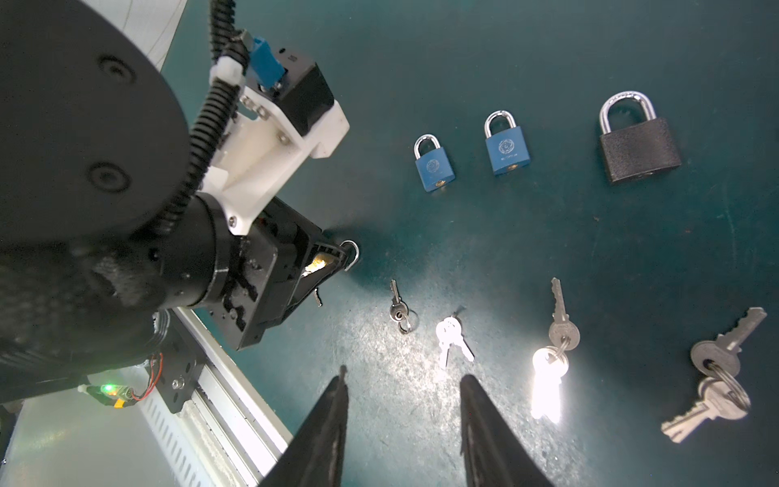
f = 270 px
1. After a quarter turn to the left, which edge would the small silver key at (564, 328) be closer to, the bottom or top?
top
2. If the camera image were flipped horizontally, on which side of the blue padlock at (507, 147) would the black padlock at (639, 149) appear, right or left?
left
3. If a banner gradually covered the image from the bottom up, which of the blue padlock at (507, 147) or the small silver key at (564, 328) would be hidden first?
the small silver key
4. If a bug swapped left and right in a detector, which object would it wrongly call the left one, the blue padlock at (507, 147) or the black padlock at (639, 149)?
the black padlock
